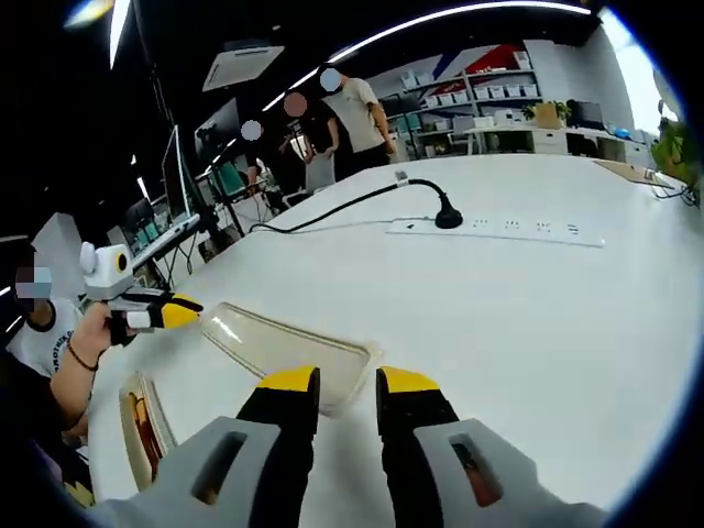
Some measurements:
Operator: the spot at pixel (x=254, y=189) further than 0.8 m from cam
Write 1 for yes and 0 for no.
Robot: 1
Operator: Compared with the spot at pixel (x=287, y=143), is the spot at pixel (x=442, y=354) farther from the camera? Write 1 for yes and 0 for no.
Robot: 0
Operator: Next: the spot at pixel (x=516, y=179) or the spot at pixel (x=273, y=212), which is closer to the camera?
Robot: the spot at pixel (x=516, y=179)
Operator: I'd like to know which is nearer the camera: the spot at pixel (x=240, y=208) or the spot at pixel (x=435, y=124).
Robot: the spot at pixel (x=240, y=208)
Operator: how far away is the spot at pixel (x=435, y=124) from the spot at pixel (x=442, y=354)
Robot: 5.09 m
